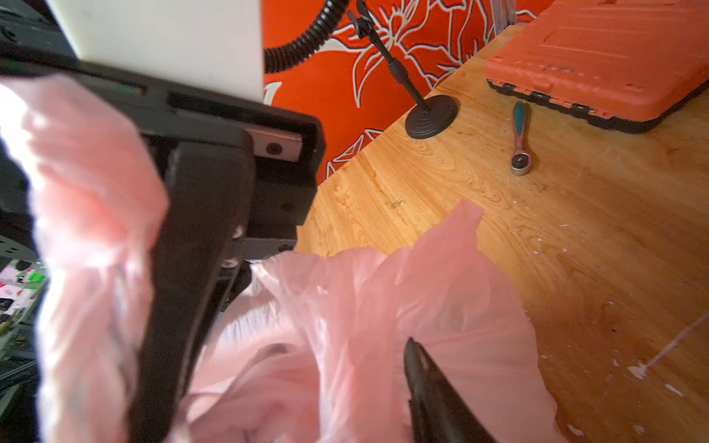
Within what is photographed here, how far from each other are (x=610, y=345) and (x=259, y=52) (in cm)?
37.3

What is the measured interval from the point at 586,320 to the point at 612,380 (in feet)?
0.17

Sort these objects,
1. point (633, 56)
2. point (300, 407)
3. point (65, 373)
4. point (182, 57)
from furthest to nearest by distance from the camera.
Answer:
point (633, 56) > point (300, 407) > point (182, 57) > point (65, 373)

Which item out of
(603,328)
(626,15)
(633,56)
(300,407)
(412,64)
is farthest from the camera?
(412,64)

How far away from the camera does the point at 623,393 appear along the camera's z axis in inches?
8.91

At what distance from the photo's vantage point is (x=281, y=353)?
0.397ft

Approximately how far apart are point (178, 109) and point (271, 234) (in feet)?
0.20

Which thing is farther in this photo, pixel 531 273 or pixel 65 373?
pixel 531 273

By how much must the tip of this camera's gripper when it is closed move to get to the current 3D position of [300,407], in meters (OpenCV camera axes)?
(-0.021, 0.028, 0.015)

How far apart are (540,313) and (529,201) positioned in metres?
0.15

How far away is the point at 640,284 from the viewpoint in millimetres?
255

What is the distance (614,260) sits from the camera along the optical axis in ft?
0.90

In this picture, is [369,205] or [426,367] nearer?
[426,367]

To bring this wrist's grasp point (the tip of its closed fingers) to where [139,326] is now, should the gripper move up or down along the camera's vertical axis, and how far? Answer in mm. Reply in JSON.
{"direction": "up", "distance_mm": 29}

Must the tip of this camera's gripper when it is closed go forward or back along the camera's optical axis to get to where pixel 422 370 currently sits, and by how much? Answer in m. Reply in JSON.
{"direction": "back", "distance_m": 0.019}

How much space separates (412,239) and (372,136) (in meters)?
0.37

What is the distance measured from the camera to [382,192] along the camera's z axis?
53.5 centimetres

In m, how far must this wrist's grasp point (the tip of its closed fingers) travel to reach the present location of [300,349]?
0.05

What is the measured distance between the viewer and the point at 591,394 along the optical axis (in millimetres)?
236

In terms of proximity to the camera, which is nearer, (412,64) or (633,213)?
(633,213)

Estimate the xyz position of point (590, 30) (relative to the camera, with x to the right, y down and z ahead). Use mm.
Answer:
(375, -266, 380)

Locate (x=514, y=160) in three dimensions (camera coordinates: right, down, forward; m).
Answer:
(0.260, -0.080, 0.384)

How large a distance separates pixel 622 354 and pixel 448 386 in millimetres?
301

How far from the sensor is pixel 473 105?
1.689 feet

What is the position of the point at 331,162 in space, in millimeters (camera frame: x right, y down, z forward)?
(-46, -142, 714)

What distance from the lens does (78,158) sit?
42 mm

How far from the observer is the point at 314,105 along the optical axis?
608 mm
